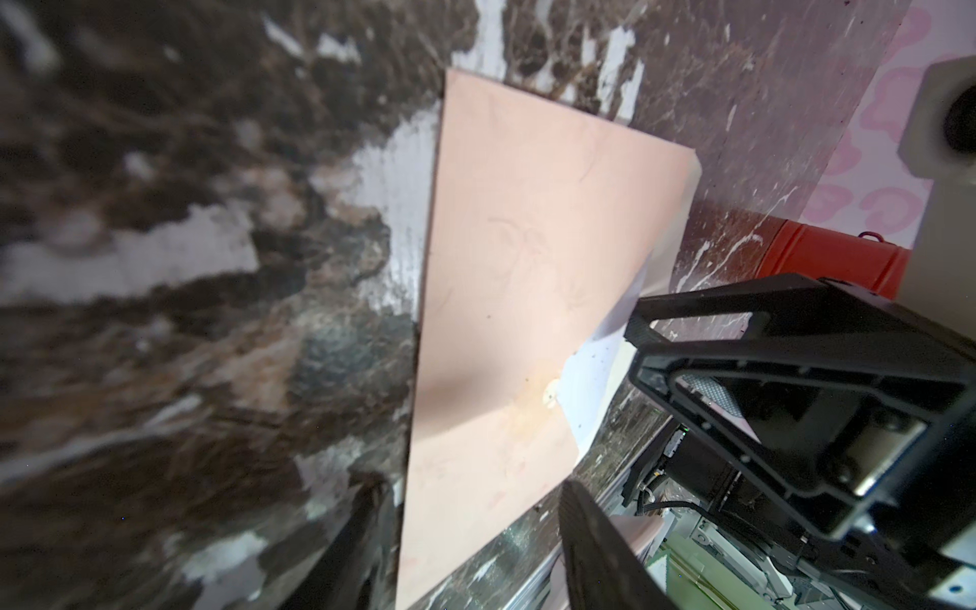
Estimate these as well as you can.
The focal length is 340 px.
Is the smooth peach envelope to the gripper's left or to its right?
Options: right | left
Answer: right
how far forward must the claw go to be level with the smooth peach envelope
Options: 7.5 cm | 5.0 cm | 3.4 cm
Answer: 3.4 cm
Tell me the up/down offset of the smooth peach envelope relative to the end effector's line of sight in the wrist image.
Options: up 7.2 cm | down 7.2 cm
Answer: up 7.2 cm
